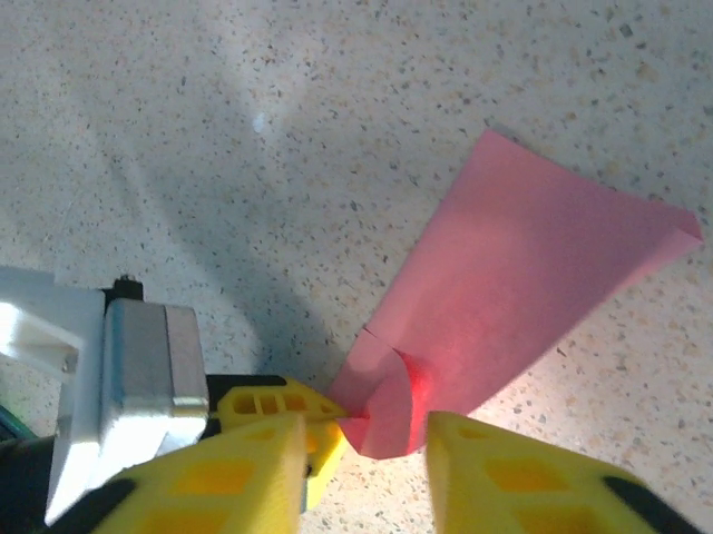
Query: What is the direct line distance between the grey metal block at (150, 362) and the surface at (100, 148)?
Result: Roughly 24.2 cm
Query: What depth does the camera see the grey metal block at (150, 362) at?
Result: Roughly 11.3 cm
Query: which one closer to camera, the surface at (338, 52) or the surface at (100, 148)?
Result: The surface at (338, 52)
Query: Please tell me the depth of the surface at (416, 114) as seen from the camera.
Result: Roughly 19.1 cm
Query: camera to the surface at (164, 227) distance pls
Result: Roughly 26.9 cm
